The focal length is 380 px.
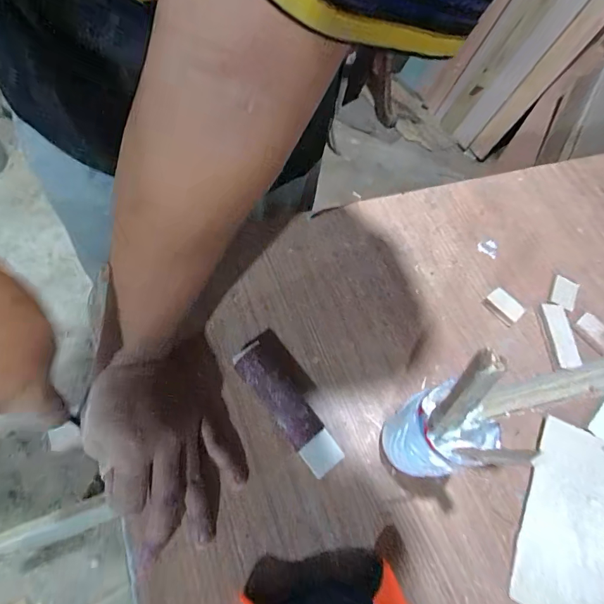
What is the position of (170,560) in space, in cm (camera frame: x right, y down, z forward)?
(-10.1, 19.9, 29.6)

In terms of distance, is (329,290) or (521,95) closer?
(329,290)

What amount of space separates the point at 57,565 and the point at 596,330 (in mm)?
1120

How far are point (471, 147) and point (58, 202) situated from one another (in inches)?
61.78

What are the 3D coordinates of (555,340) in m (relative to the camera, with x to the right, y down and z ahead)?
(0.278, 0.042, 0.421)

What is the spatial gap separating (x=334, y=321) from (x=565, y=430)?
9.95 inches

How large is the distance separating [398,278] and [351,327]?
8.7 centimetres

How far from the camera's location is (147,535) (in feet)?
0.93

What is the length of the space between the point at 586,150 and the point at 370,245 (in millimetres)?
1527

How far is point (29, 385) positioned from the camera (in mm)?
216

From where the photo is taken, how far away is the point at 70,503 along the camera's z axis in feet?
3.00

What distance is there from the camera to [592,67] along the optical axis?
1.26 metres

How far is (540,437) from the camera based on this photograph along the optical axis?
38.3 centimetres

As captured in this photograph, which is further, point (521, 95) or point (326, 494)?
point (521, 95)

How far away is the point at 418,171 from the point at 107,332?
5.208 ft

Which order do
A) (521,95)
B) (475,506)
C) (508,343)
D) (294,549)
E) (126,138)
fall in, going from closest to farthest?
(126,138) < (294,549) < (475,506) < (508,343) < (521,95)

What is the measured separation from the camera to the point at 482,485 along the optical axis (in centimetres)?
35.7

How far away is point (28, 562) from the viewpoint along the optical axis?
0.85m

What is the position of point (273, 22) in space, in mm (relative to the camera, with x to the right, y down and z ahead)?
(-12, -114, 157)

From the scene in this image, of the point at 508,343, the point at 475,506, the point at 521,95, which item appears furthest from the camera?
the point at 521,95

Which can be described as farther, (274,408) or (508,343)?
(508,343)

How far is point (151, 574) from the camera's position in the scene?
29.1 cm

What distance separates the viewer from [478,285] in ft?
1.51
